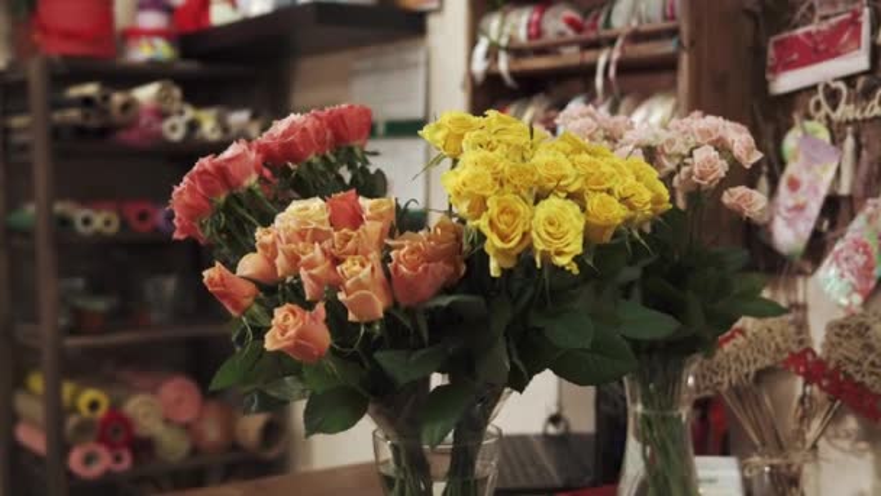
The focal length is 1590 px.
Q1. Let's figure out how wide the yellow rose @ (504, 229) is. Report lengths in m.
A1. My estimate is 0.05m.

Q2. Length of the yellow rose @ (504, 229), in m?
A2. It measures roughly 0.08m.

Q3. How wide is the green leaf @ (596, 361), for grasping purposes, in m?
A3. I'd put it at 0.06m.

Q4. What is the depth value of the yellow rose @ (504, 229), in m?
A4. I'd estimate 1.56m.

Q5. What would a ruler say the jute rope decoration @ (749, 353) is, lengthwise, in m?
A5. close to 0.17m

